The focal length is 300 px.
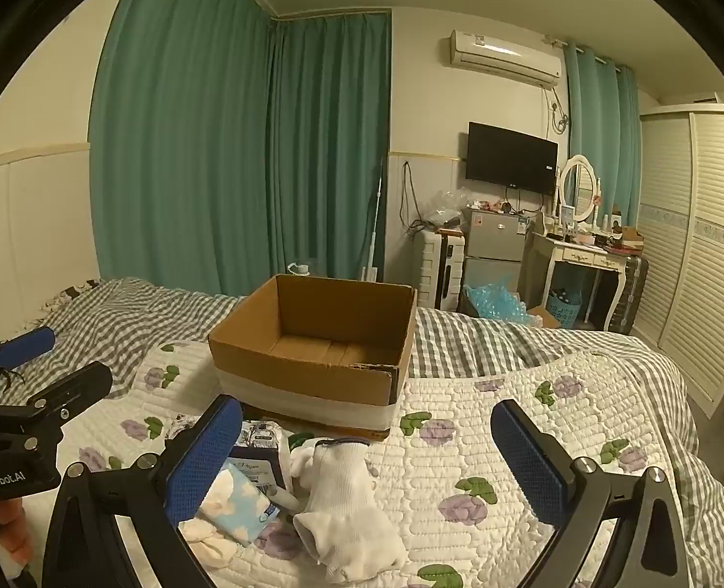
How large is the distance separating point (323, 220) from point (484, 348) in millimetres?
1922

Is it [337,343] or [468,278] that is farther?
[468,278]

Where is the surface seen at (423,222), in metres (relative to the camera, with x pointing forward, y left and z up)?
(1.987, -0.416, 0.495)

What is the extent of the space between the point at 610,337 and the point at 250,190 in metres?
2.046

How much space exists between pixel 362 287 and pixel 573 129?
2392 millimetres

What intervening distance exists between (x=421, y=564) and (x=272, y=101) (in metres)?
2.478

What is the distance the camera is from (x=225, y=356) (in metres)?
0.294

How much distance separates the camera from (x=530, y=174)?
1.803m

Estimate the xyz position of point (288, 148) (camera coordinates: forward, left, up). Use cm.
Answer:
(201.3, 55.2, 109.6)

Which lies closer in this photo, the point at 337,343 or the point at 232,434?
the point at 232,434

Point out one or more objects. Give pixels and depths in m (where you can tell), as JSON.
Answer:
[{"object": "fridge", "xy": [494, 248], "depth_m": 1.721}, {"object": "empty brown cardboard box", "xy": [314, 345], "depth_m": 0.461}, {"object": "flowered white quilt", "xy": [483, 423], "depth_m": 0.326}, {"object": "dressing table", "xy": [586, 252], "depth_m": 1.584}, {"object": "wardrobe", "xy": [698, 229]}, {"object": "tissue pack", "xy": [264, 454], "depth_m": 0.212}]

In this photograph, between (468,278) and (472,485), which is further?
(468,278)

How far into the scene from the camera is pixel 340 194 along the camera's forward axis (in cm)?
211.4

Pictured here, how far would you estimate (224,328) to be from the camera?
0.325 meters

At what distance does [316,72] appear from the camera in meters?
1.807

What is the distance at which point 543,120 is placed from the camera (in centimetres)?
168.1

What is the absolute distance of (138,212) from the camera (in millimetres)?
914

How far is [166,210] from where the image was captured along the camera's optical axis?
1.082m
